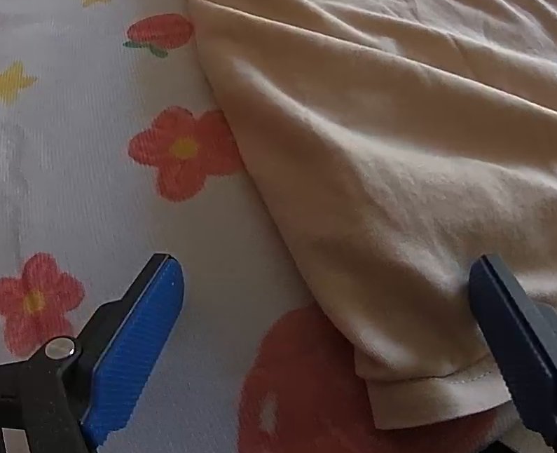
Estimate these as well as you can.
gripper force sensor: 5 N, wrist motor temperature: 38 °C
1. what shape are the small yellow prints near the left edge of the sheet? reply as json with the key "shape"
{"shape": "star"}
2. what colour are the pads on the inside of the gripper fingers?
blue
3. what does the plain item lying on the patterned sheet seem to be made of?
it seems to be made of soft, stretchy knit fabric, maybe cotton.
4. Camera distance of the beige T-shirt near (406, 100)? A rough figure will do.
157 millimetres
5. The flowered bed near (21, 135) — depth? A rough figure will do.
153 millimetres
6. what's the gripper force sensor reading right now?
5 N
